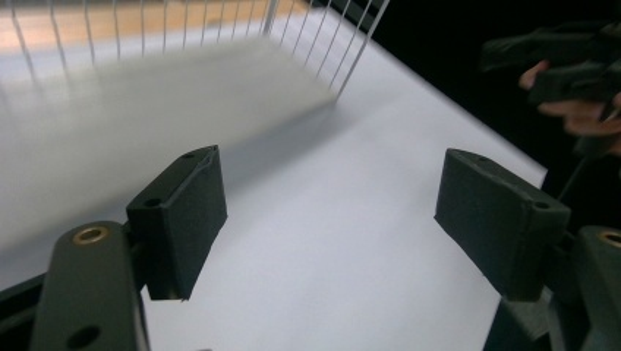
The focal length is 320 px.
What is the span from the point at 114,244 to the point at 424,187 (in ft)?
1.233

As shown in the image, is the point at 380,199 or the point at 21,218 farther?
the point at 380,199

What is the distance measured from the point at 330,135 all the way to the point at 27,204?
0.291m

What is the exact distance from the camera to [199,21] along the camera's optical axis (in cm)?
43.4

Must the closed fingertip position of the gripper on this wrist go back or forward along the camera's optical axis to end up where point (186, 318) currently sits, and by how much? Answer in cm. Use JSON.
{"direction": "forward", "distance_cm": 10.9}

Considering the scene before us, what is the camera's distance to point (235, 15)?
482 mm

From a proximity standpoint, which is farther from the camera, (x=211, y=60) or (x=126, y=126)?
(x=211, y=60)

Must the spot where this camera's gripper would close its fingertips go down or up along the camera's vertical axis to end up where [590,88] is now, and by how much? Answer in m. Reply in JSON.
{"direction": "up", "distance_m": 0.057}

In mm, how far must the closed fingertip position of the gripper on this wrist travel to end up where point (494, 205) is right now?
52

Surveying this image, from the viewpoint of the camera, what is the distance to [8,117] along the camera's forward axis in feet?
0.825

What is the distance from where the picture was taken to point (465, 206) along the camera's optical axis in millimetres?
96

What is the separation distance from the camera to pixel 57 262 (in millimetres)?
60

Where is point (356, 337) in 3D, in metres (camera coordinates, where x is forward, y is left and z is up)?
(0.249, -0.036, -0.127)

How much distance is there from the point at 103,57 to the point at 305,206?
26.2 centimetres

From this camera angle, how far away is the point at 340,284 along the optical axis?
27.2 centimetres

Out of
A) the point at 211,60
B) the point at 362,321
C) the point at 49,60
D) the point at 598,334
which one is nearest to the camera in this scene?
the point at 598,334

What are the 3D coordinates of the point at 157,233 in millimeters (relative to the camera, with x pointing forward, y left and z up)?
(72, 35, -13)

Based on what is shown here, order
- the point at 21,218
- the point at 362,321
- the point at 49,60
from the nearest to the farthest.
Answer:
1. the point at 21,218
2. the point at 362,321
3. the point at 49,60

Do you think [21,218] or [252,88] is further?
[252,88]

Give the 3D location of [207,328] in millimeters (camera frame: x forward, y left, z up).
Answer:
(217, 71, -105)

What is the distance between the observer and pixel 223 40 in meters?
0.424

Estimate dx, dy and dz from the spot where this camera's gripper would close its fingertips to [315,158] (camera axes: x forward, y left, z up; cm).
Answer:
(25.2, -0.1, 1.5)

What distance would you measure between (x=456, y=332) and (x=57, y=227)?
1.079 ft

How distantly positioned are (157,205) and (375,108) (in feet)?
1.422

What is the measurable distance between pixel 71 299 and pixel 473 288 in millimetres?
352

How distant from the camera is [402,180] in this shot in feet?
1.271

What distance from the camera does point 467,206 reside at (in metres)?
0.094
